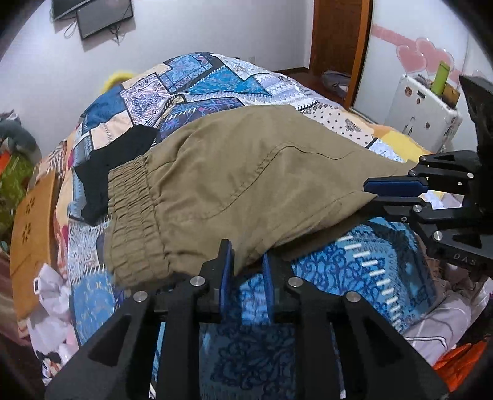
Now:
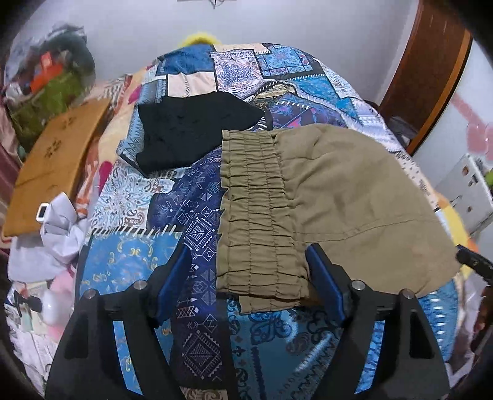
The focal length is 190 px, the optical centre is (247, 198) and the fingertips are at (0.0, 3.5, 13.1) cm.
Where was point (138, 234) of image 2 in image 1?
[96, 271]
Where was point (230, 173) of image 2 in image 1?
[114, 202]
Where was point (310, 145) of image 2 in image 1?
[173, 149]
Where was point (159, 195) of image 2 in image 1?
[100, 236]
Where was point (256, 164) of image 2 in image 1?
[131, 186]
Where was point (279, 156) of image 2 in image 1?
[147, 172]
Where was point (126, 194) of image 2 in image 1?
[84, 245]
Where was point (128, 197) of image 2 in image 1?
[84, 246]
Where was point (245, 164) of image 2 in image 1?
[124, 191]
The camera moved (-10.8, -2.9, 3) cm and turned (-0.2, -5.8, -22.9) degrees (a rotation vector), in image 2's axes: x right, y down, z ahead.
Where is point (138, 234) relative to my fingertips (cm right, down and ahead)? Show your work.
Same point in image 1: (96, 271)
Lens distortion: too large to triangulate
Depth by eye: about 21.2 cm
Right of the camera: about -14.0 cm
Down from the camera: about 4.6 cm
Offset = (right, down, depth) - fingertips = (-14.0, 4.6, 21.2) - (0.0, 3.5, 13.1) = (-14.0, 1.1, 8.1) cm
Is that point where the fingertips would close? no
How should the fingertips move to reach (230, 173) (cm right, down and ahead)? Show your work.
Same point in image 1: (114, 202)
Lens distortion: too large to triangulate
Depth by eye: about 15.6 cm
Right of the camera = (x - centre x) * depth / focal length = (230 - 247) * 15.6 / 190 = -1.4 cm
Down from the camera = (y - centre y) * depth / focal length = (173 - 198) * 15.6 / 190 = -2.1 cm
Offset = (right, down, depth) - fingertips = (-1.4, -2.1, 15.6) - (0.0, 3.5, 13.1) = (-1.4, -5.6, 2.5) cm
Is that point where the fingertips would close? no
